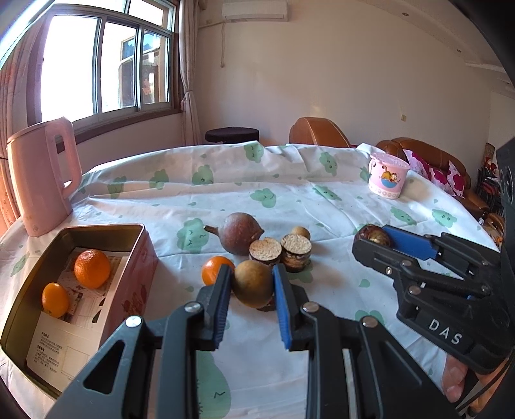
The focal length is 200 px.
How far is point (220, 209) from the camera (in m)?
0.306
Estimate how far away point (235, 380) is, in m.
0.108
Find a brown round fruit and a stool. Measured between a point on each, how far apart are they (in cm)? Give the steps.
Brown round fruit: pixel (253, 287), depth ≈ 10.5 cm
Stool: pixel (229, 136), depth ≈ 188.2 cm
Difference across the image ≈ 93.1 cm
Depth difference = 188.2 - 10.5 = 177.7 cm
Total distance = √(difference across the image² + depth difference²) = √(93.1² + 177.7²) = 200.6 cm
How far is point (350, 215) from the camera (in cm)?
28.8
